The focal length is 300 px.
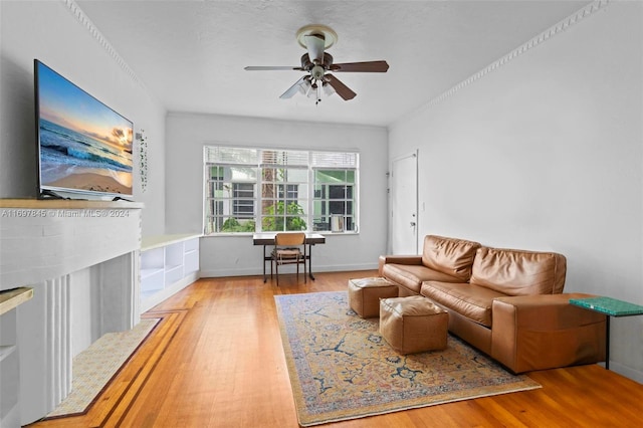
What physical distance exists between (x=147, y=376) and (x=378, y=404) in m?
1.60

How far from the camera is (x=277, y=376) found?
2107 millimetres

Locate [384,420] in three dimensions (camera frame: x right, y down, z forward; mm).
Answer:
(349, 1148, 1649)

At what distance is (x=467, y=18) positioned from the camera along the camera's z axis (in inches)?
98.3

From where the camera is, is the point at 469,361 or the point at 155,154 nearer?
the point at 469,361

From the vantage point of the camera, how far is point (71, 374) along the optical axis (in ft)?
6.38

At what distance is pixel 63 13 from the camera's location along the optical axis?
2250 mm

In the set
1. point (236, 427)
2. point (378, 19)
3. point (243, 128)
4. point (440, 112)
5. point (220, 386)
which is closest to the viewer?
point (236, 427)

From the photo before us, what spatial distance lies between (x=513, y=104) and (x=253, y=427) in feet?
11.9

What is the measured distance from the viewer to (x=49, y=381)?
171cm

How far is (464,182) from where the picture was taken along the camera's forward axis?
383 cm

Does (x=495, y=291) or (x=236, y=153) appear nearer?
(x=495, y=291)

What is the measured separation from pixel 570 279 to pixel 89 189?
4070mm

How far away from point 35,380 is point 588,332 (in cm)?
361

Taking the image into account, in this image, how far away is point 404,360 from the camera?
2.29 meters

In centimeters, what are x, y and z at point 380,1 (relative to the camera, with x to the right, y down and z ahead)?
(45, -164, 229)

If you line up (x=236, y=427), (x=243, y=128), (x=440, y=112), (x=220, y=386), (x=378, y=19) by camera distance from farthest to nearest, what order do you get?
(x=243, y=128), (x=440, y=112), (x=378, y=19), (x=220, y=386), (x=236, y=427)

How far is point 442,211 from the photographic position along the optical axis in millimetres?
4270

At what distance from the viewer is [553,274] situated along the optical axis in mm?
2426

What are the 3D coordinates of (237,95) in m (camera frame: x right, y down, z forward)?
(-1.20, -1.69, 4.25)

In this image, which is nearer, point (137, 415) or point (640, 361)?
point (137, 415)

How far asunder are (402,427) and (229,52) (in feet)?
11.3

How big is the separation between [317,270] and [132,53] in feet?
13.7
